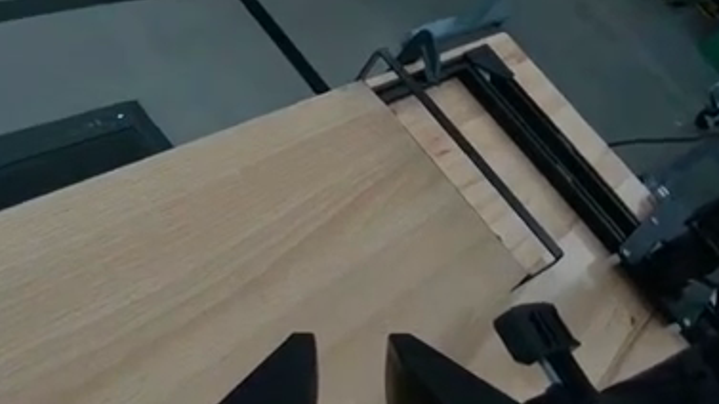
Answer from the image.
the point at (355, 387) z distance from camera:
34.0 centimetres.
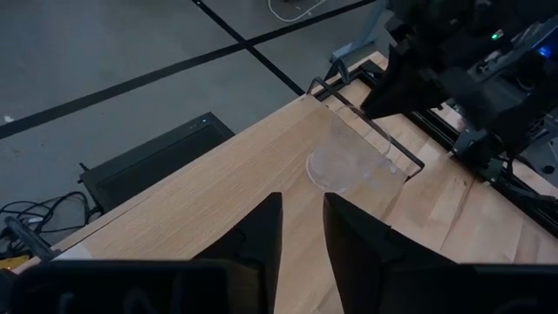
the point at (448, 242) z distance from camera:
55.7 centimetres.
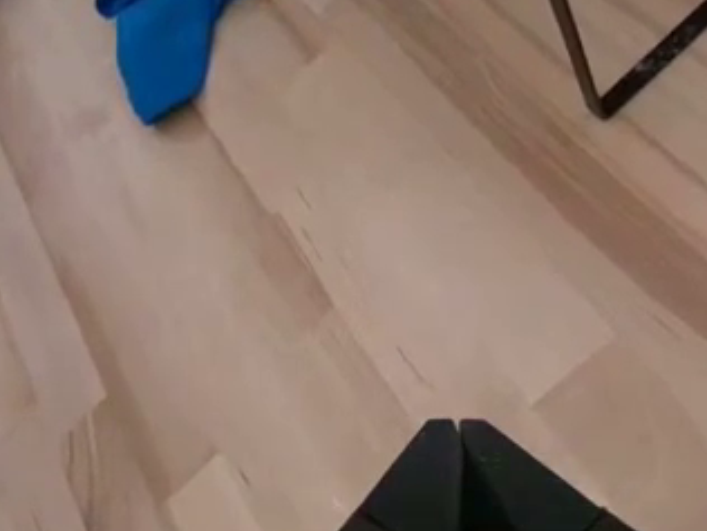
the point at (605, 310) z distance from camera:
30.3 centimetres.
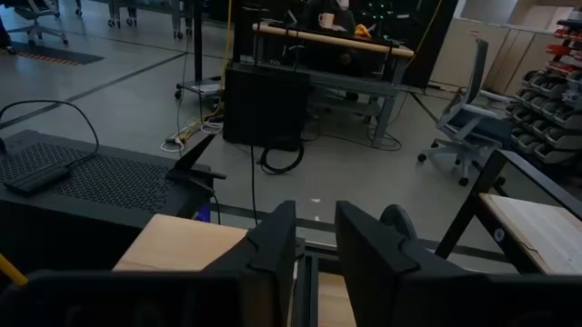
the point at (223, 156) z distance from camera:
226.1 centimetres.
